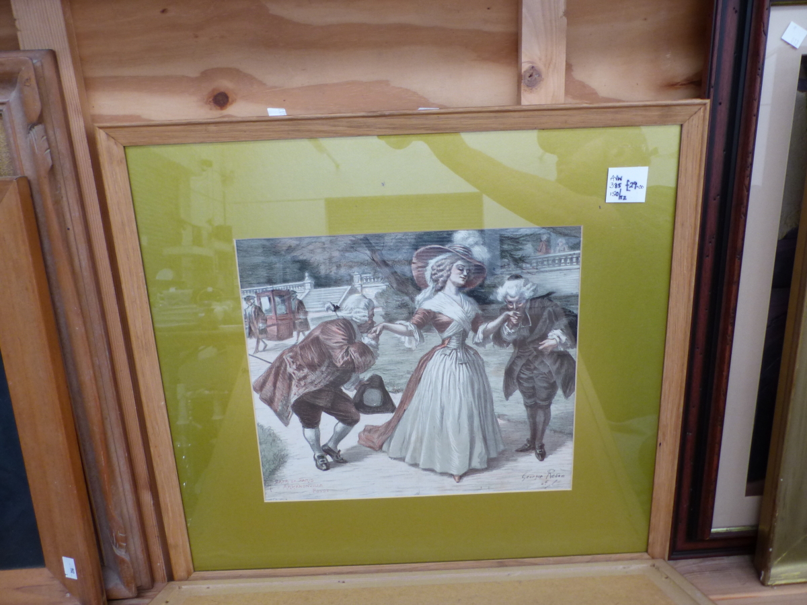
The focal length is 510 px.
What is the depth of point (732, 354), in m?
0.490
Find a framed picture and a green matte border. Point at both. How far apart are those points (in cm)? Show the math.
Framed picture: pixel (412, 328), depth ≈ 47.5 cm
Green matte border: pixel (456, 517), depth ≈ 51.5 cm
Gap across the image ≈ 19.6 cm
Depth gap = 51.5 - 47.5 = 4.0 cm
Distance = √(gap across the image² + depth gap²) = √(19.6² + 4.0²) = 20.0 cm
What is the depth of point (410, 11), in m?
0.436
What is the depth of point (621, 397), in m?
0.492
